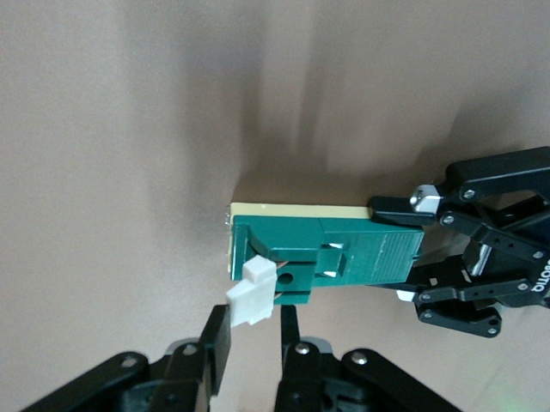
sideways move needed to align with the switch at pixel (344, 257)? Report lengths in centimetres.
right 5.2 cm
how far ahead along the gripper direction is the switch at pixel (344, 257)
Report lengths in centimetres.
3.9 cm
